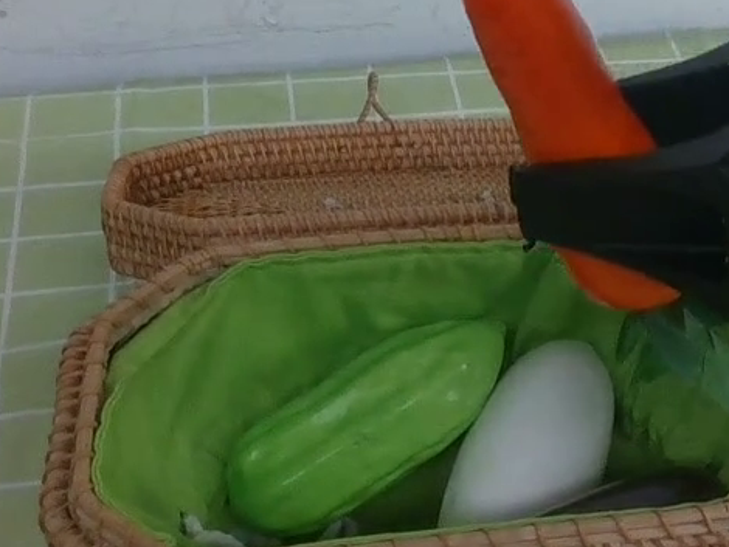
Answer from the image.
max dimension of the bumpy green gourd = 12.5 centimeters.
